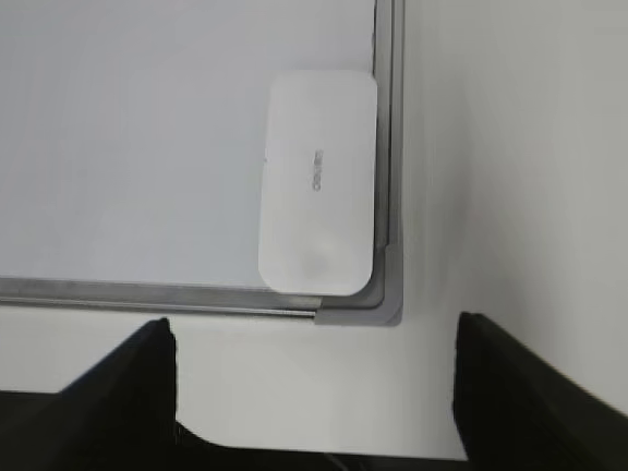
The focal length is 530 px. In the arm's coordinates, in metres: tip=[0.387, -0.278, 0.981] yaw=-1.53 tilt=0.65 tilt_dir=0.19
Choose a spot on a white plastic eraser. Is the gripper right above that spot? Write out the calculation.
White plastic eraser: at (318, 177)
Going straight down, the gripper lands at: (342, 355)
Gap right in the picture ≈ -0.010 m
Gap up in the picture ≈ 0.097 m
Picture right, in the arm's axes = (cos(yaw), sin(yaw)) = (cos(-1.53), sin(-1.53)) = (0.041, -0.999)
Picture up, in the arm's axes = (-sin(yaw), cos(yaw)) = (0.999, 0.041)
Move = gap right · picture right + gap up · picture up = -0.010 · (0.041, -0.999) + 0.097 · (0.999, 0.041) = (0.096, 0.014) m
New position = tip + move = (0.387, -0.278) + (0.096, 0.014) = (0.483, -0.264) m
Distance to move = √(0.096² + 0.014²) = 0.097 m
Lined up (within 0.02 m)? 0.097 ≥ 0.02, so no
